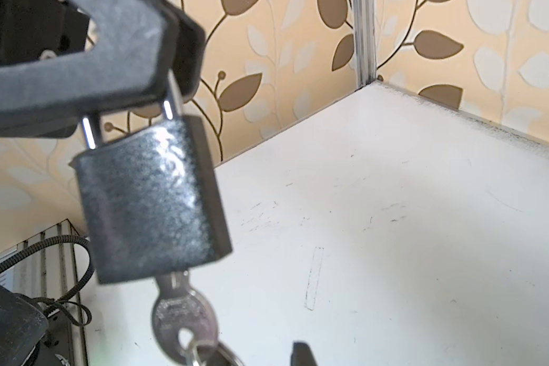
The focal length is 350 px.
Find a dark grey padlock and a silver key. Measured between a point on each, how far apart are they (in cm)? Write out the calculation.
Dark grey padlock: at (150, 200), depth ≈ 7.1 cm
Silver key: at (183, 319), depth ≈ 7.7 cm
Difference across the image ≈ 2.6 cm
Depth difference = 7.7 − 7.1 = 0.6 cm
Distance = √(difference across the image² + depth difference²) = √(2.6² + 0.6²) = 2.7 cm
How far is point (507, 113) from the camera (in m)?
0.618
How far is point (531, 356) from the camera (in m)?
0.340
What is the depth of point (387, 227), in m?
0.495
